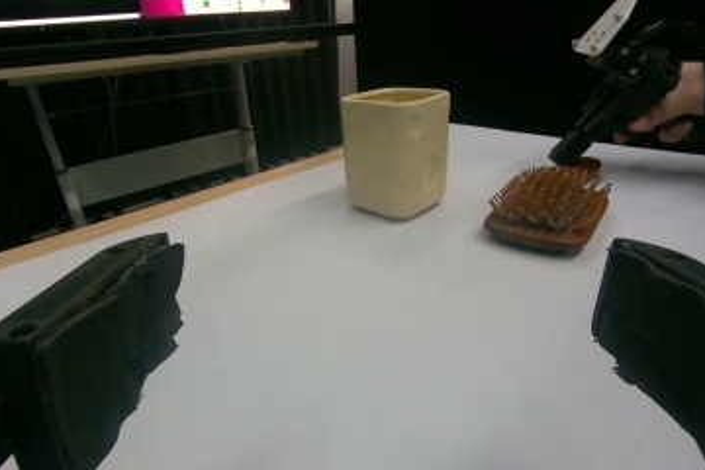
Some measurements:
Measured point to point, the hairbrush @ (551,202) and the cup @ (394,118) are 14.6 cm apart.
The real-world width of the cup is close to 9.7 cm.
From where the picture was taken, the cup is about 35.8 cm away.
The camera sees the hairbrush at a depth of 34.6 cm.
